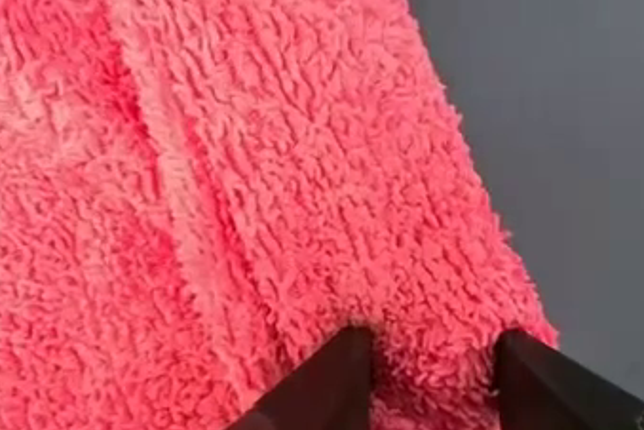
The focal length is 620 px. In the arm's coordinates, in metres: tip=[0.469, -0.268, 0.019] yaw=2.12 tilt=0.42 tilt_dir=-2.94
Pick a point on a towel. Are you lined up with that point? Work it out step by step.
Towel: at (120, 177)
Where the gripper would land: (428, 360)
Offset right in the picture ≈ -0.054 m
Offset up in the picture ≈ 0.033 m
Picture right, in the arm's axes = (cos(yaw), sin(yaw)) = (cos(2.12), sin(2.12)) = (-0.522, 0.853)
Picture up, in the arm's axes = (-sin(yaw), cos(yaw)) = (-0.853, -0.522)
Move = offset right * picture right + offset up * picture up = -0.054 * (-0.522, 0.853) + 0.033 * (-0.853, -0.522) = (0.000, -0.063) m
Target = tip + move = (0.469, -0.268) + (0.000, -0.063) = (0.469, -0.331) m
Length of the move = sqrt(0.000^2 + (-0.063)^2) = 0.063 m
Lined up (within 0.02 m)? 0.063 >= 0.02, so no
